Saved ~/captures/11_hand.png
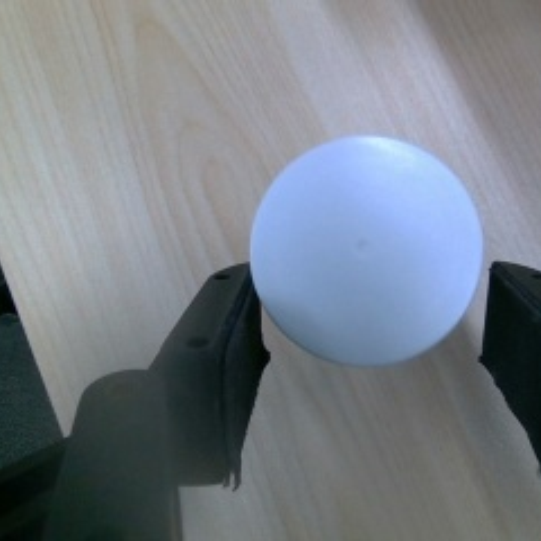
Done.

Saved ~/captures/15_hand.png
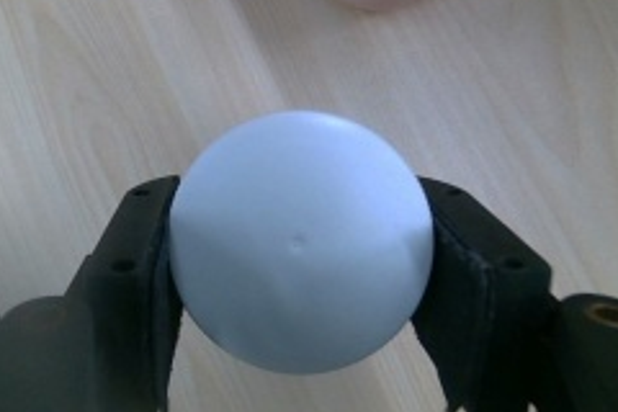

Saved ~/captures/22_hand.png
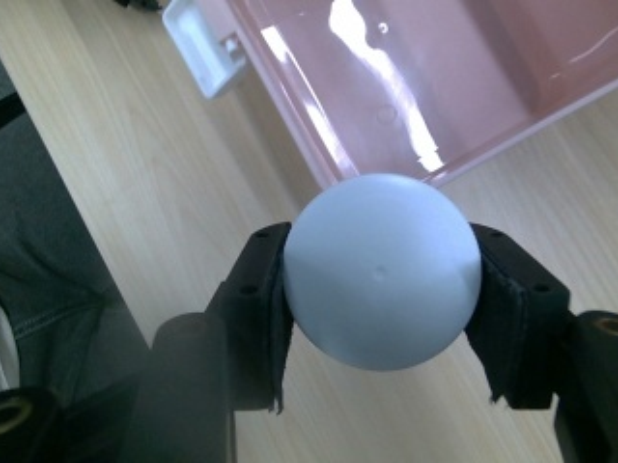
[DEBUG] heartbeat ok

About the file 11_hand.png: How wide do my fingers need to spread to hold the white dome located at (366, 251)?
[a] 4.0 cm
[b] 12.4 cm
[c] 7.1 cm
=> a
